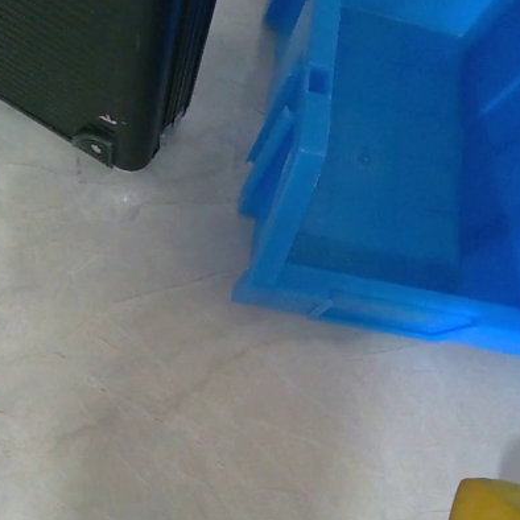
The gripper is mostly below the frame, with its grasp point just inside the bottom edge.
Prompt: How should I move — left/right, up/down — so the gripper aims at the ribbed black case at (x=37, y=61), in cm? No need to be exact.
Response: left: 6 / up: 7

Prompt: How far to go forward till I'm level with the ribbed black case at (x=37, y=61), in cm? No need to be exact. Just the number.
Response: 18

